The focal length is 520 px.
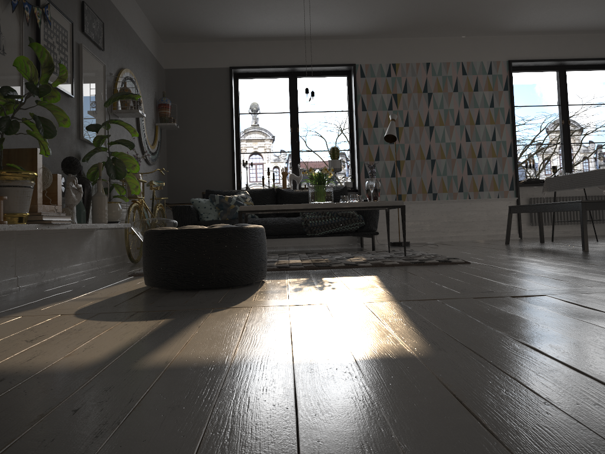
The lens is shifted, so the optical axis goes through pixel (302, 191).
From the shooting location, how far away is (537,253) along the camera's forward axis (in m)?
4.59

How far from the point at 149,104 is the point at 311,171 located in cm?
285

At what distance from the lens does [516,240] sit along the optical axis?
23.5ft

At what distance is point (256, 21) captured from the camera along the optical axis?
6.86 m

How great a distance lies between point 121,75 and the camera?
536 cm

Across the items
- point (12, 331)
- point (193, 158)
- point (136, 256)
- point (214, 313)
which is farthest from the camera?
point (193, 158)

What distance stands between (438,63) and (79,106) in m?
5.25

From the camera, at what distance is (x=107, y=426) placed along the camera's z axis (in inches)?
36.7

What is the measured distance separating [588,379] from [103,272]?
380 cm

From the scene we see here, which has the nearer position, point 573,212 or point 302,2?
point 302,2

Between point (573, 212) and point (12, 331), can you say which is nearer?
point (12, 331)

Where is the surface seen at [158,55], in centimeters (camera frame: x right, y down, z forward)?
(-199, -188, 722)

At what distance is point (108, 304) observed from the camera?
2.42 m

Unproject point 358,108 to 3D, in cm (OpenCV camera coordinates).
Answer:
(81, -120, 760)

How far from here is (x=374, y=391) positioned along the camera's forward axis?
1.07m

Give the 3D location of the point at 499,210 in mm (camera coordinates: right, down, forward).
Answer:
(2858, 283, 7583)

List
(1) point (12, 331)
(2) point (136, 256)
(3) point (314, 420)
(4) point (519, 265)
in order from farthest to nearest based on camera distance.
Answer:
(2) point (136, 256) > (4) point (519, 265) > (1) point (12, 331) > (3) point (314, 420)

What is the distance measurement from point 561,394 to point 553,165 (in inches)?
1675

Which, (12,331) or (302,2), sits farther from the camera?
(302,2)

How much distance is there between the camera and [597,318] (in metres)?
1.72

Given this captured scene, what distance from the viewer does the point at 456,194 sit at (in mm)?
7580

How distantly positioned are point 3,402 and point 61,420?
7.9 inches

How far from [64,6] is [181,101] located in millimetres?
3445
